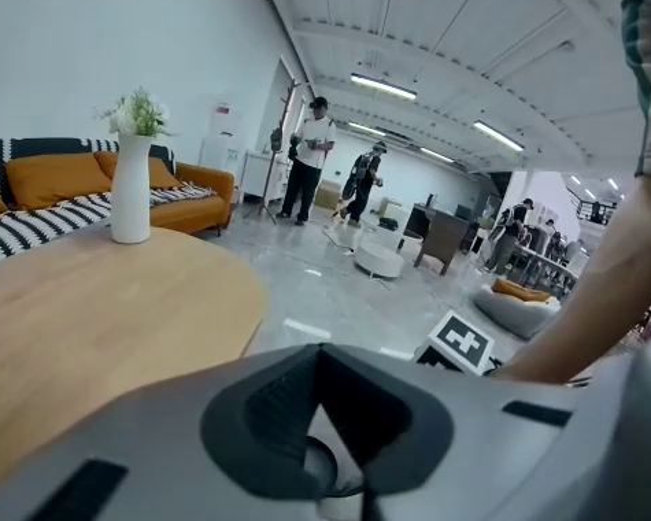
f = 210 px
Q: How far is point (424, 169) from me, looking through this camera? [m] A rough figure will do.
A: 4.8
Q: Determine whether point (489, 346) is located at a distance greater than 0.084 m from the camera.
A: yes
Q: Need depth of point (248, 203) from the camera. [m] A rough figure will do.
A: 3.0
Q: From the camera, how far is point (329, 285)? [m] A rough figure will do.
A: 1.4
